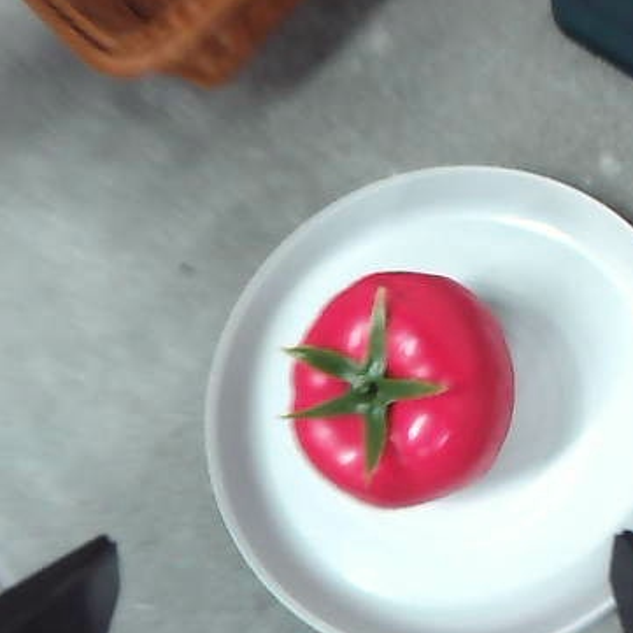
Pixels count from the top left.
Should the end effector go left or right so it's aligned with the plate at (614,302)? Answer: right
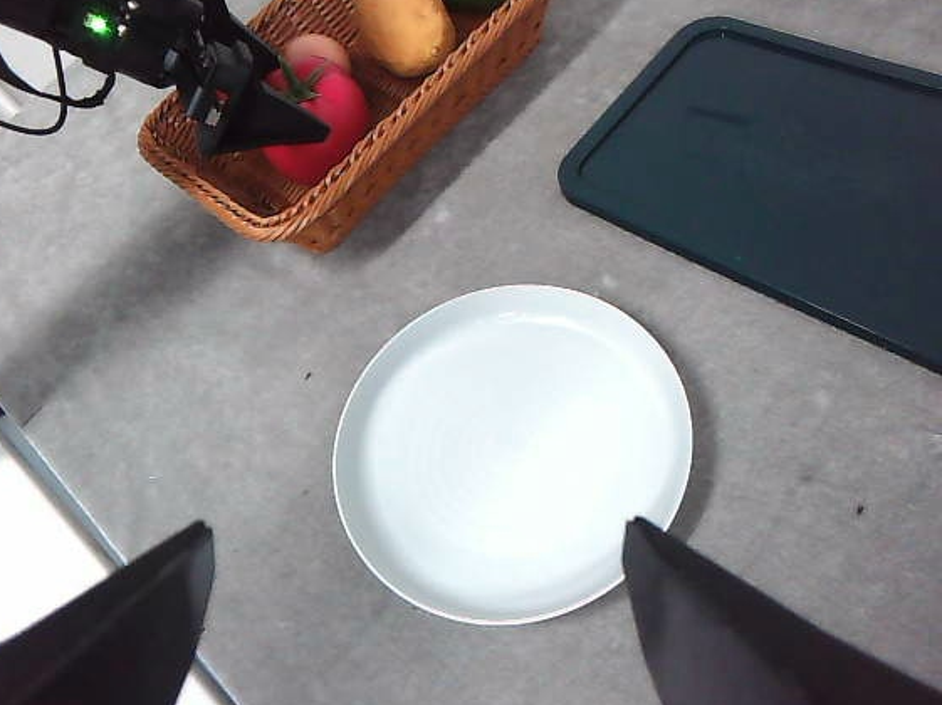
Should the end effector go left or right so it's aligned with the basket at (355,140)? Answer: left
